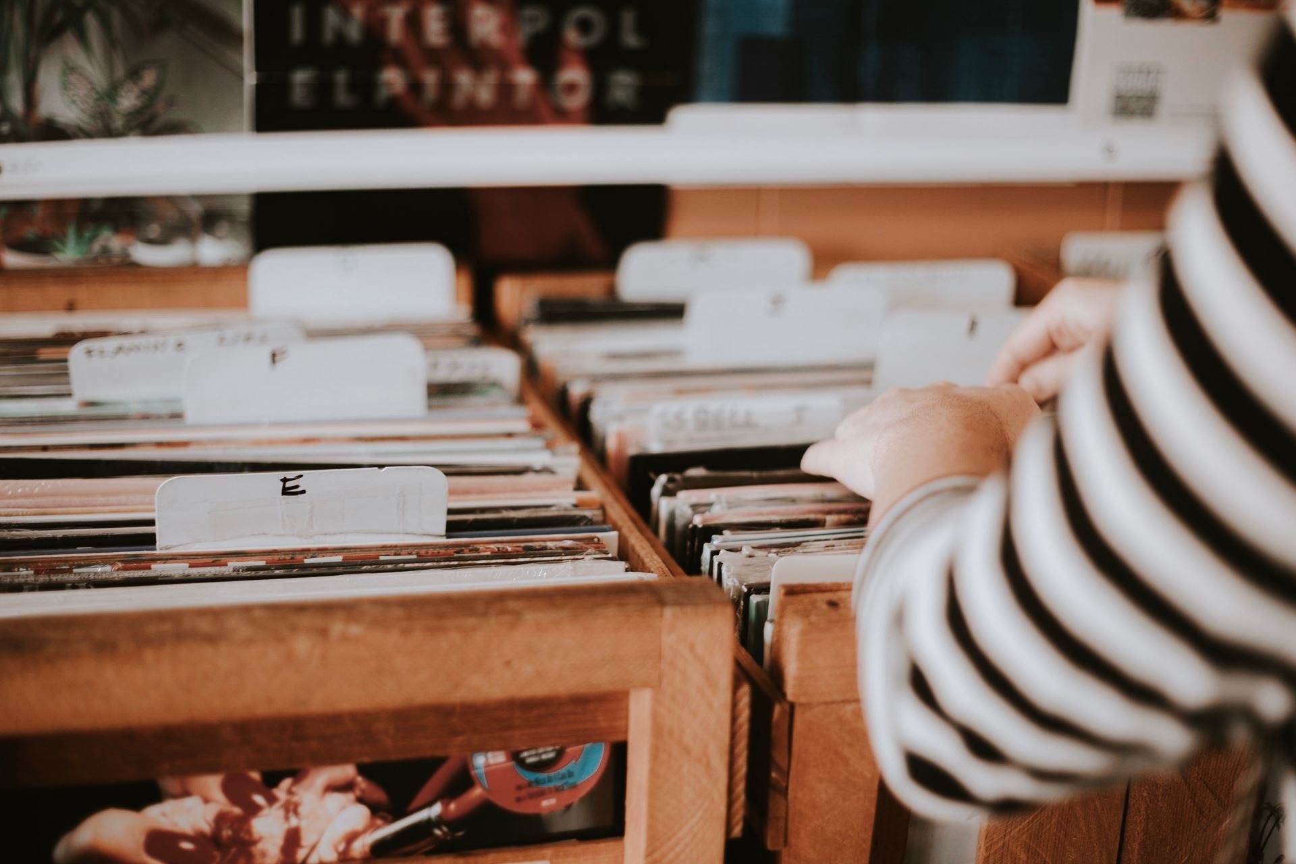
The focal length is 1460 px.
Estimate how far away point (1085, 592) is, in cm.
57.5
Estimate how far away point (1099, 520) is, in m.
0.571
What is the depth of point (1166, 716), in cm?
58.4
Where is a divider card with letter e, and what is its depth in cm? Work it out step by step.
Pixel: (301, 509)
Endpoints: (158, 514), (446, 501)
Size in pixels = √((446 − 158)² + (514 − 501)²) = 288 px
Actual size ≈ 16.5 cm
Distance from the camera = focal length × actual size ÷ size in pixels = 1460 × 16.5 ÷ 288 = 83.6 cm
